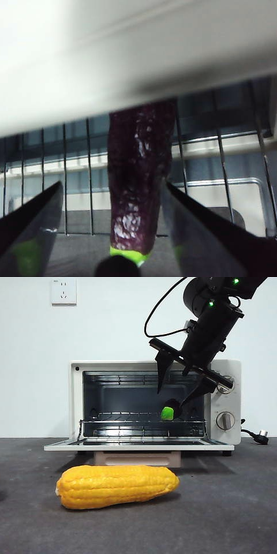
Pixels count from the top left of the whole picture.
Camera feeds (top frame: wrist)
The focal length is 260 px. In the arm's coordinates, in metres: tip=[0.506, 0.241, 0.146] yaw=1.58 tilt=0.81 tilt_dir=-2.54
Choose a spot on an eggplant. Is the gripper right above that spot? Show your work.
Eggplant: at (138, 173)
Spot straight below the gripper: (120, 188)
Offset right in the image ≈ 0.011 m
Offset up in the image ≈ 0.008 m
Image right, in the arm's axes = (cos(yaw), sin(yaw)) = (cos(1.58), sin(1.58)) = (-0.009, 1.000)
Image up, in the arm's axes = (-sin(yaw), cos(yaw)) = (-1.000, -0.009)
Move = offset right × image right + offset up × image up = 0.011 × (-0.009, 1.000) + 0.008 × (-1.000, -0.009) = (-0.008, 0.011) m
Goal = tip + move = (0.506, 0.241) + (-0.008, 0.011) = (0.498, 0.252) m
Length of the move = √((-0.008)² + 0.011²) = 0.014 m
Lined up (within 0.02 m)? 0.014 < 0.02, so yes
